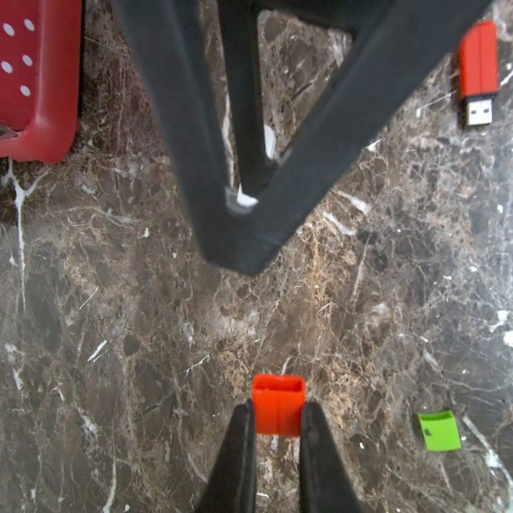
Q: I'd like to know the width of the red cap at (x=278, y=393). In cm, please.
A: 1.6
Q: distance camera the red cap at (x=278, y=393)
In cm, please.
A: 9.0
